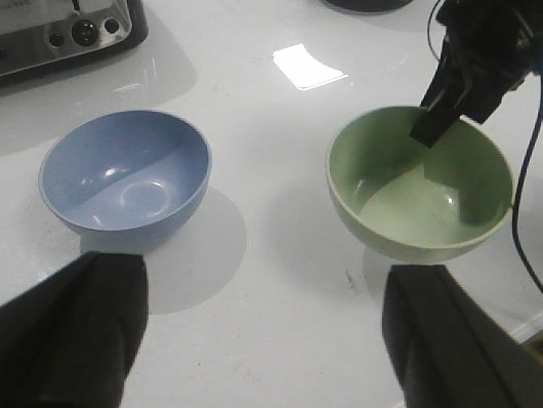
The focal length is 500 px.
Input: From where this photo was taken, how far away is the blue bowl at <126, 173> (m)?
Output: 0.45 meters
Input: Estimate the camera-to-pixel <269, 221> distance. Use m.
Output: 0.43 meters
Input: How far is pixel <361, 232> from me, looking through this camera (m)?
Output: 0.35 meters
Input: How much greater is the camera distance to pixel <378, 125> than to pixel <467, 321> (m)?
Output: 0.32 meters
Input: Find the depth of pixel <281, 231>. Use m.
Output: 0.42 meters
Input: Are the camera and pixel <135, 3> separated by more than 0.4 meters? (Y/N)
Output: Y
